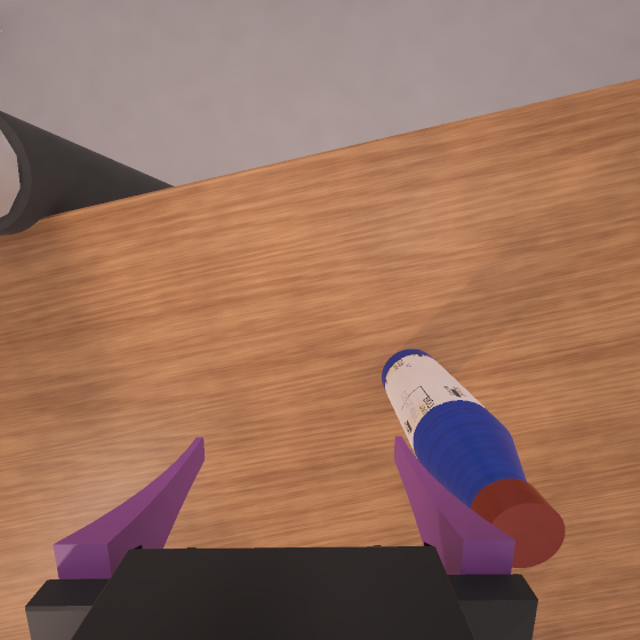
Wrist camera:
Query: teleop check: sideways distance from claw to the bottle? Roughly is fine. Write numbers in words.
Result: eight centimetres to the right
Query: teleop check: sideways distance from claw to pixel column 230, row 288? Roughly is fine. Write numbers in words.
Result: six centimetres to the left
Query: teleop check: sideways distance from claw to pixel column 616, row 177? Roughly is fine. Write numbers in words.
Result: twenty-three centimetres to the right
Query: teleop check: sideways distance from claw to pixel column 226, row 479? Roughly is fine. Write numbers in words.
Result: eight centimetres to the left
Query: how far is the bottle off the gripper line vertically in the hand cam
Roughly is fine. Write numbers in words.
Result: two centimetres down
